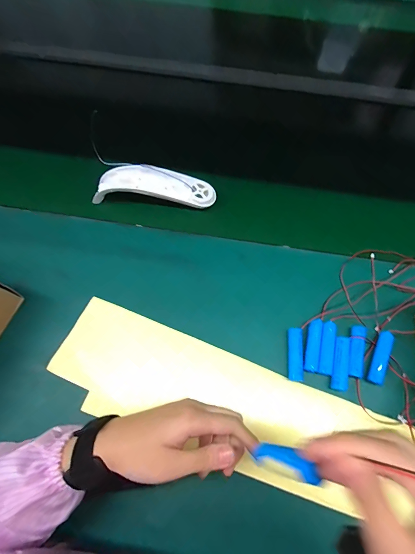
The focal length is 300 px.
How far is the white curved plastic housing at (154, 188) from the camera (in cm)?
48.7
